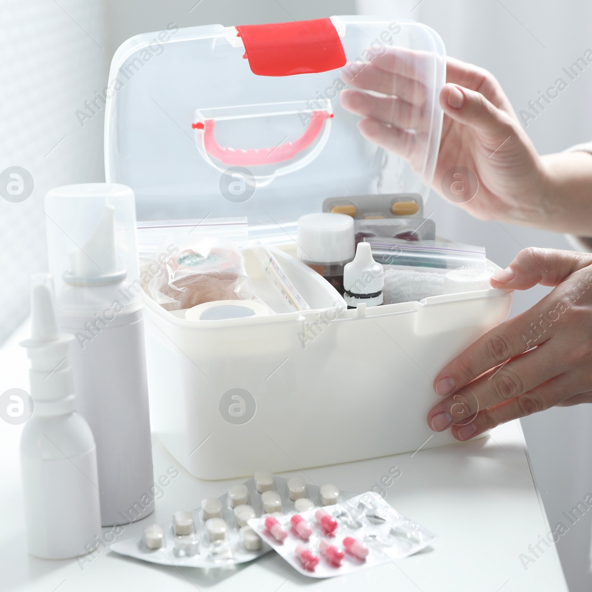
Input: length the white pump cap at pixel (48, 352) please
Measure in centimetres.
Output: Roughly 6.5cm.
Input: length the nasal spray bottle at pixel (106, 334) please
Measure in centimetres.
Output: Roughly 16.8cm.
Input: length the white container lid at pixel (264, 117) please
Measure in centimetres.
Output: Roughly 23.5cm.
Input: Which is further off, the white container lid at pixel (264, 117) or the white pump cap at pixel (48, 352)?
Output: The white container lid is the more distant one.
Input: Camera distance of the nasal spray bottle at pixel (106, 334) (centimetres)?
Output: The depth is 50.3cm.
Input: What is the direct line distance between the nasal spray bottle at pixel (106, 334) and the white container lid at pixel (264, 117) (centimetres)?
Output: ~27.9cm
